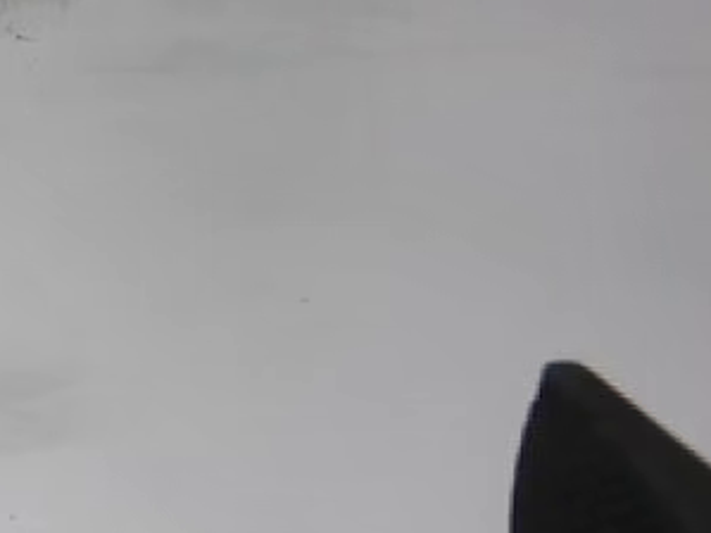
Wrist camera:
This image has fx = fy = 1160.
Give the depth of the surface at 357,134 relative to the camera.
0.403 m.
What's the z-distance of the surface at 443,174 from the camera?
0.396 m.
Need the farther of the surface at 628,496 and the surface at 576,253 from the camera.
The surface at 576,253.
